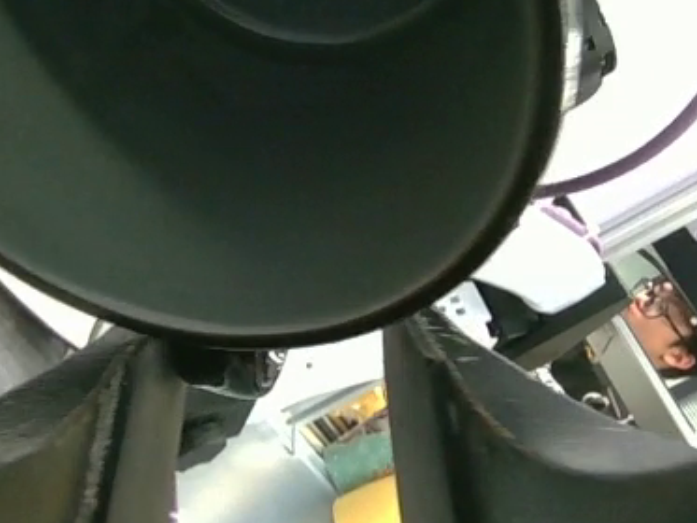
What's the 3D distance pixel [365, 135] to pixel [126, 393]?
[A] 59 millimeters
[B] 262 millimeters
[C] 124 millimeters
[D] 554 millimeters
A
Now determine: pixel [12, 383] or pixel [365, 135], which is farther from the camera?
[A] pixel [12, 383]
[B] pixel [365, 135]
A
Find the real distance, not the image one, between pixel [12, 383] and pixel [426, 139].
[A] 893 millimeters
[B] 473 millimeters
B
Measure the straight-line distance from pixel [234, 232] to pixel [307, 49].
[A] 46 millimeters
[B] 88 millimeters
A
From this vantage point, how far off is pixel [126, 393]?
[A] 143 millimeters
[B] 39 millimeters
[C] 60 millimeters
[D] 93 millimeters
D
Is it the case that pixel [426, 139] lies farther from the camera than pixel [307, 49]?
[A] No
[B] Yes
A
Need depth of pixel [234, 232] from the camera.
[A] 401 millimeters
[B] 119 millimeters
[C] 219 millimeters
B
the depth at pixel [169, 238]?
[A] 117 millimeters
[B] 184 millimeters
A
